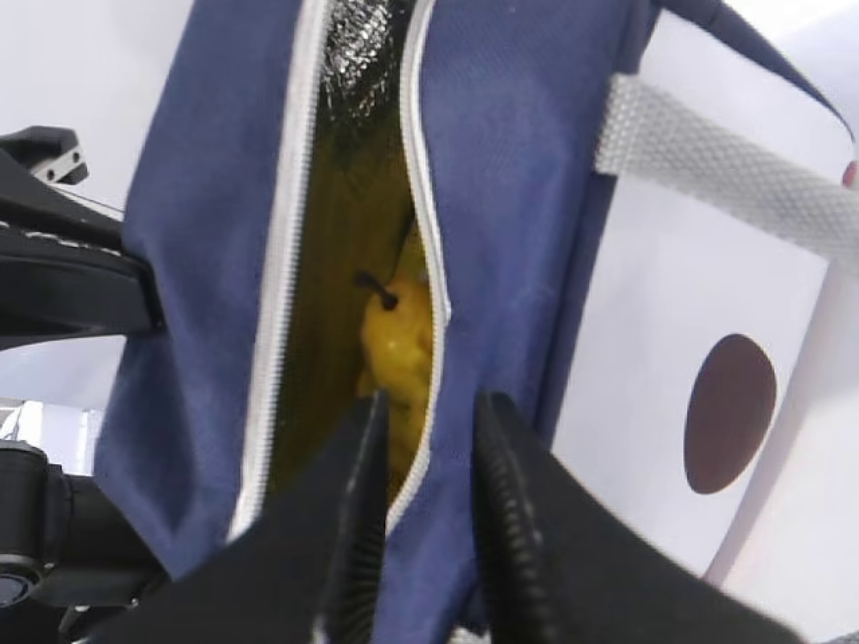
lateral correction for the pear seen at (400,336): 0.007 metres left.
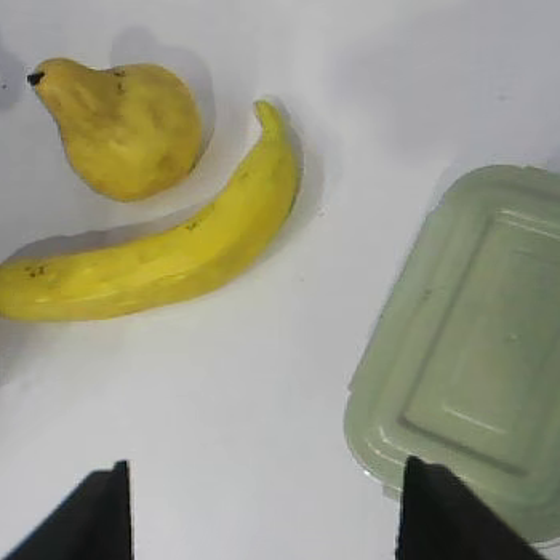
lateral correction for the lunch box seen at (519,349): 0.105 metres right.
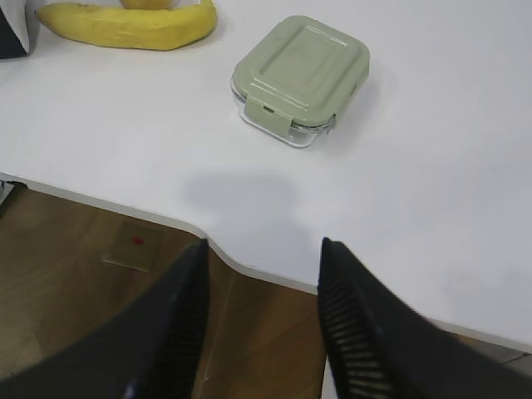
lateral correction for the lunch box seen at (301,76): 0.041 metres right.
